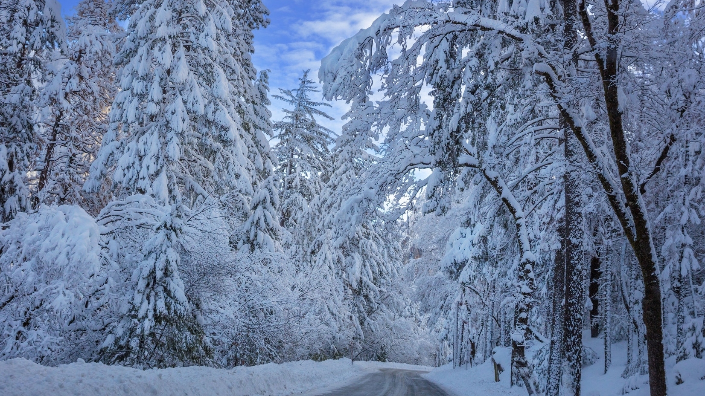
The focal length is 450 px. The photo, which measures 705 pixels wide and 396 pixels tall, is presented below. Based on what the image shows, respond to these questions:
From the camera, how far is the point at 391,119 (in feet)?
37.7

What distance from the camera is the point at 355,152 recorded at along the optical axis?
12432mm

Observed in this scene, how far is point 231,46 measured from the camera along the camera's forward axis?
2025 cm

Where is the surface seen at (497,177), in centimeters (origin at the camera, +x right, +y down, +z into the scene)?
(406, -57, 1268)

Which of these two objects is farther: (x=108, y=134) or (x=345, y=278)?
(x=345, y=278)

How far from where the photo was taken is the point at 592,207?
1233 cm

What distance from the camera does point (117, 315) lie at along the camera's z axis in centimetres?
1009

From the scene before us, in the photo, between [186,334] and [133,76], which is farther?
[133,76]

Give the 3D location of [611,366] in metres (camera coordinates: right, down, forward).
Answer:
(11.65, 7.59, 20.74)

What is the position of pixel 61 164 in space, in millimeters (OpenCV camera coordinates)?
(-10387, -1204, 15748)

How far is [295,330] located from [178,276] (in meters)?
8.91

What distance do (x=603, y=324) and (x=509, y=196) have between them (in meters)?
16.6

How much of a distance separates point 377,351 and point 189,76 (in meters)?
32.2

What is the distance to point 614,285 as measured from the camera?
80.4 ft

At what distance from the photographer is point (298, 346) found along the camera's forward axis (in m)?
20.3

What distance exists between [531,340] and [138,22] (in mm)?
17743

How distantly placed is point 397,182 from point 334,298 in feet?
53.6

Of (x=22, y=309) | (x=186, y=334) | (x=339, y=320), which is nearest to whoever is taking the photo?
(x=22, y=309)

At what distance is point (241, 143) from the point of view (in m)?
18.1

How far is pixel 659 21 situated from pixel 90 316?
14167 millimetres

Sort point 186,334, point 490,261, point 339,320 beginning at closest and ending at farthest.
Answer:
point 186,334 < point 490,261 < point 339,320

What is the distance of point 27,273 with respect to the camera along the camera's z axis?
8708 mm

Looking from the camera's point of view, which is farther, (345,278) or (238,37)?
(345,278)
